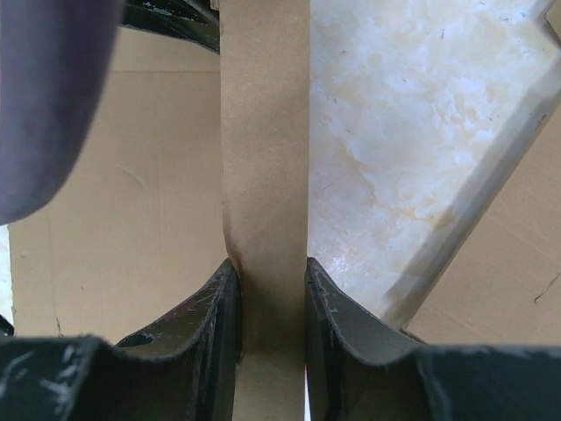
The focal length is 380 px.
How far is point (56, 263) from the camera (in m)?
0.26
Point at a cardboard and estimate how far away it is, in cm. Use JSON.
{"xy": [266, 48], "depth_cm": 11.9}
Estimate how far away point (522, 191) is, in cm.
23.5
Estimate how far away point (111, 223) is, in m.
0.26
